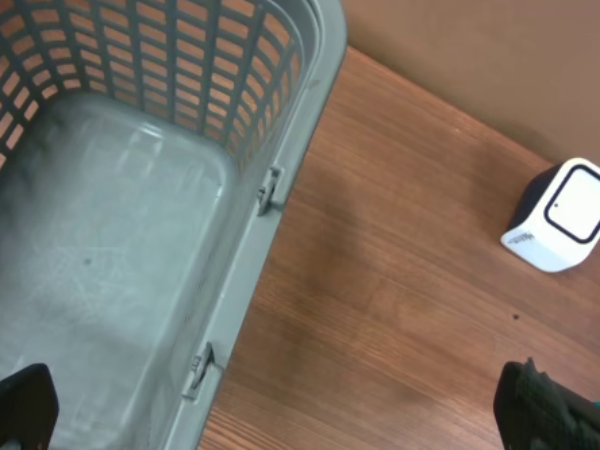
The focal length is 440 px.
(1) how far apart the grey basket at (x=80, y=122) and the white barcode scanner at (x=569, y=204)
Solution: ~598mm
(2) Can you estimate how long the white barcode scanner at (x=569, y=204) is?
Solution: ~142mm
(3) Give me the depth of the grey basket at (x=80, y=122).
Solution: ~515mm
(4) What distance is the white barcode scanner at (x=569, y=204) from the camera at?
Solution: ~533mm
